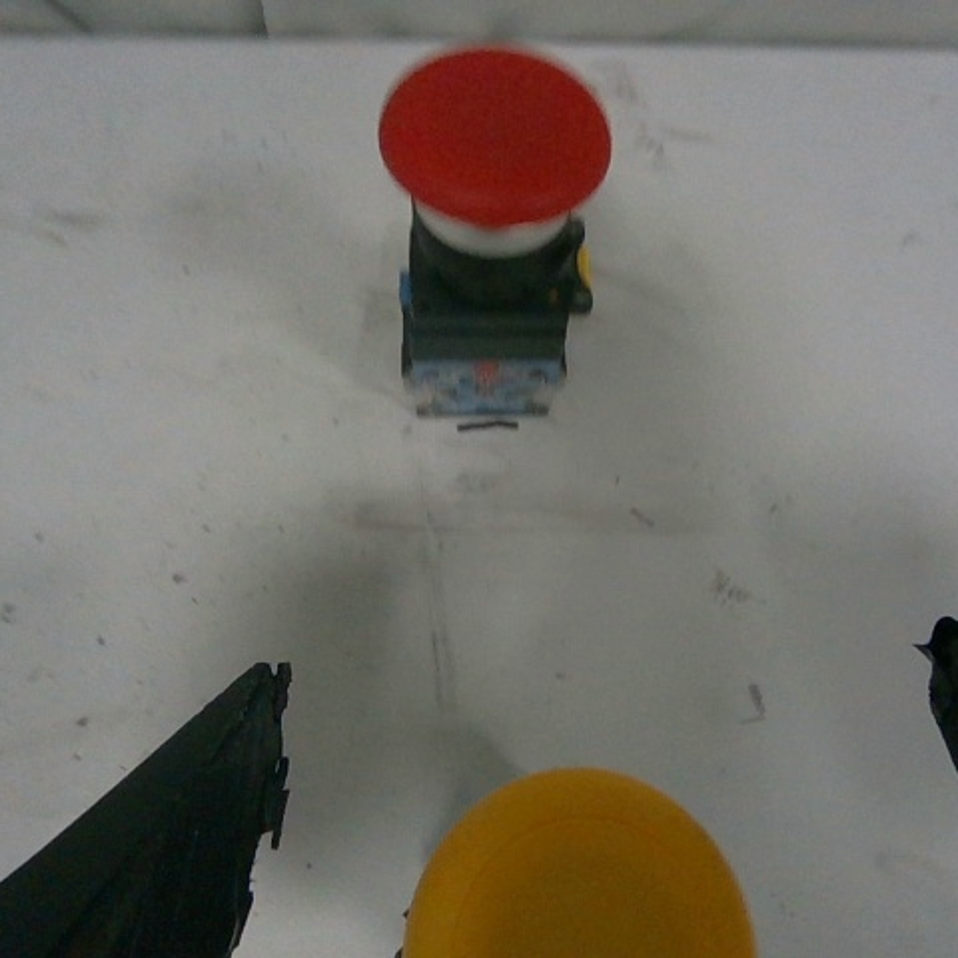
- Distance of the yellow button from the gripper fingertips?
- 2.3 cm
